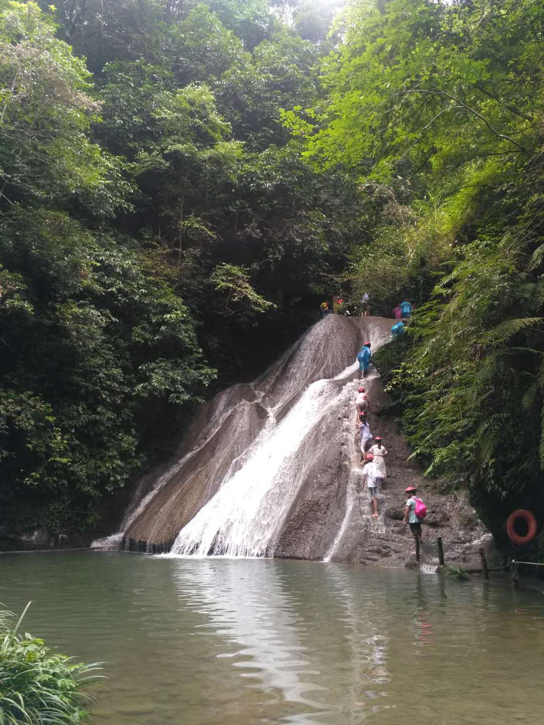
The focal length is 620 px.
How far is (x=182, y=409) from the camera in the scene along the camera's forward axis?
21250 mm

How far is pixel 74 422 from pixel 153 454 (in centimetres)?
385

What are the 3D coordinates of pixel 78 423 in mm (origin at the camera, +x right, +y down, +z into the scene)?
(-5654, 1787, 18156)

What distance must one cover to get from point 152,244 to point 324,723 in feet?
70.8

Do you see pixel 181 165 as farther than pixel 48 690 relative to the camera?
Yes

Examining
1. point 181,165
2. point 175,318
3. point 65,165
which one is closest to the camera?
point 65,165

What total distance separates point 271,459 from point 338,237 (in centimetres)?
1334

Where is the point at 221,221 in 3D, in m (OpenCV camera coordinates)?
(-2.06, -5.75, 25.30)

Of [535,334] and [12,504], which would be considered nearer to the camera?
[535,334]

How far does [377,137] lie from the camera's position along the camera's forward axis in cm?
1082

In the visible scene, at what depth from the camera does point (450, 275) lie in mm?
10430

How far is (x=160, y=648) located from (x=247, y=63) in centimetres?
3078

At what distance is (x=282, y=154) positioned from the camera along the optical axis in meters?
25.5

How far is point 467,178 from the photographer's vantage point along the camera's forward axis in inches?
476

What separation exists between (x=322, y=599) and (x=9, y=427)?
37.7 feet

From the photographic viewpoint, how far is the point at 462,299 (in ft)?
31.6

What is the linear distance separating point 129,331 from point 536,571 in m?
14.9

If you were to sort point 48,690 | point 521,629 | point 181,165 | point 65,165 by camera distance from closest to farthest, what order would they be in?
point 48,690 < point 521,629 < point 65,165 < point 181,165

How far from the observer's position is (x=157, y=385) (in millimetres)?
19484

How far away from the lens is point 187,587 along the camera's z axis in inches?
363

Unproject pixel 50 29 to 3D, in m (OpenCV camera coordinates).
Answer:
(-6.27, -9.43, 17.61)

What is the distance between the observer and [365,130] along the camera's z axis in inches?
431
